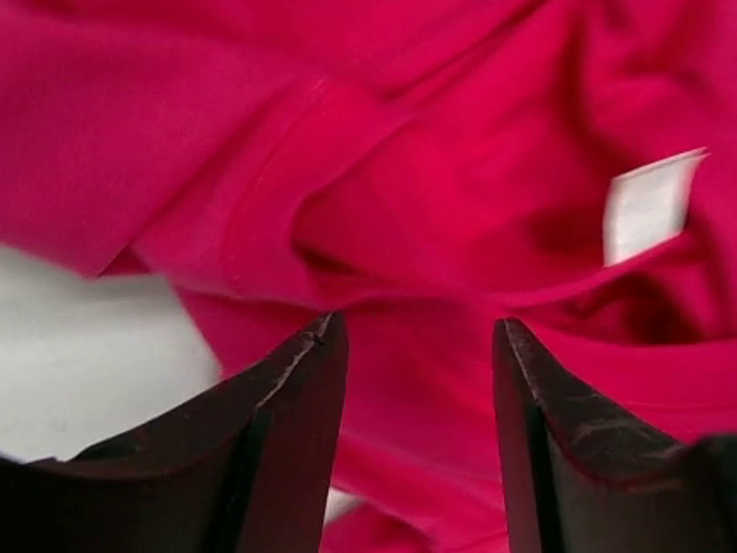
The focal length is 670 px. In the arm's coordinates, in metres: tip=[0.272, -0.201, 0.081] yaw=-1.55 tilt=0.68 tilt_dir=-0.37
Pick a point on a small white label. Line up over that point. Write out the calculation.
Small white label: pixel (649, 196)
Spot straight below the gripper: (389, 290)
Gap right in the image: about 0.072 m
Gap up in the image: about 0.022 m
Image right, in the arm's axes = (cos(yaw), sin(yaw)) = (cos(-1.55), sin(-1.55)) = (0.021, -1.000)
Image up, in the arm's axes = (-sin(yaw), cos(yaw)) = (1.000, 0.021)
Move = gap right * image right + gap up * image up = 0.072 * (0.021, -1.000) + 0.022 * (1.000, 0.021) = (0.024, -0.072) m
Target = tip + move = (0.272, -0.201) + (0.024, -0.072) = (0.296, -0.273) m
Distance to move = sqrt(0.024^2 + (-0.072)^2) = 0.076 m
Lined up before the move (within 0.02 m)? 0.076 >= 0.02, so no
